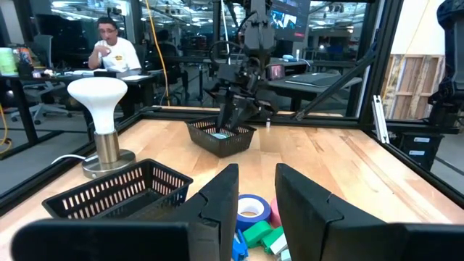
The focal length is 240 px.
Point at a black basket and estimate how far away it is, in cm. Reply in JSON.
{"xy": [234, 144], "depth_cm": 54.8}
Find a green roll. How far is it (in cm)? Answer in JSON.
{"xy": [259, 229], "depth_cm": 30.2}
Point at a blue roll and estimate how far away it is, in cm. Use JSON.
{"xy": [254, 204], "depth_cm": 35.4}
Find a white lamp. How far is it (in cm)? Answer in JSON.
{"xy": [97, 91], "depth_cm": 39.7}
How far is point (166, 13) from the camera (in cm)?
329.5
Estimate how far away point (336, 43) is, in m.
3.200
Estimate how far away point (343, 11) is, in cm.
310.5
